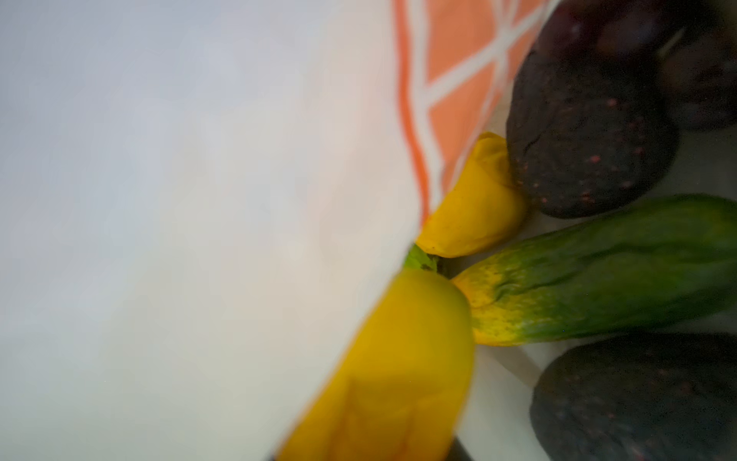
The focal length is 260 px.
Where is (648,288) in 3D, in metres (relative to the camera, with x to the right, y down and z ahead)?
(0.101, 0.018, 0.087)

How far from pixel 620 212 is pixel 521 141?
0.138ft

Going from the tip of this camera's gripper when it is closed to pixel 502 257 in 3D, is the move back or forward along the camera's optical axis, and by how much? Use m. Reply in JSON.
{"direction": "forward", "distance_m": 0.030}

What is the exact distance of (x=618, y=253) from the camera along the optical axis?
91mm

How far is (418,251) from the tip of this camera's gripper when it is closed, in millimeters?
85

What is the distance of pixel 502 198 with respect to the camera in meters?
0.122

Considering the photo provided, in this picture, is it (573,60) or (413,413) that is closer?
(413,413)

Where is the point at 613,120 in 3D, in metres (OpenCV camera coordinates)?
(0.086, -0.034, 0.084)

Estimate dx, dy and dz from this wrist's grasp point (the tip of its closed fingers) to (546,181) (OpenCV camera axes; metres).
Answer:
(0.078, -0.068, 0.006)

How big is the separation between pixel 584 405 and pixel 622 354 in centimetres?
2.2

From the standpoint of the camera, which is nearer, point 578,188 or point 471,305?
point 578,188

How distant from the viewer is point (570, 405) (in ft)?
0.317

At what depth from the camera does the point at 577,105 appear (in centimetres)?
9.0

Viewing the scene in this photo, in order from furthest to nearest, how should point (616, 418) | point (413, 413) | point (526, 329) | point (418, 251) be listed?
point (418, 251) > point (526, 329) > point (616, 418) > point (413, 413)

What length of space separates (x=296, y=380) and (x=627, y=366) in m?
0.112

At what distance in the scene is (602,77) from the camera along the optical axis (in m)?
0.085

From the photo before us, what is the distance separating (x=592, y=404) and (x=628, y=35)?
111mm

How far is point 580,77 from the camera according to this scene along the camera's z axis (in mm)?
89

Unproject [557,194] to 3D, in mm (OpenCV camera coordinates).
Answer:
(80, -13, 99)

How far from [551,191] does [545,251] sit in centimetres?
2.5

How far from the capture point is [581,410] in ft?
0.307

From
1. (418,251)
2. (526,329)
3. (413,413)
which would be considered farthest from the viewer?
(418,251)

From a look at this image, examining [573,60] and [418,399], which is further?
[573,60]

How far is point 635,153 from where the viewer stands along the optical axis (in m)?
0.083

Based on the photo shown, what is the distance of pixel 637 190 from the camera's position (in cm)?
8.7

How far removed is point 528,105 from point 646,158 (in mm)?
41
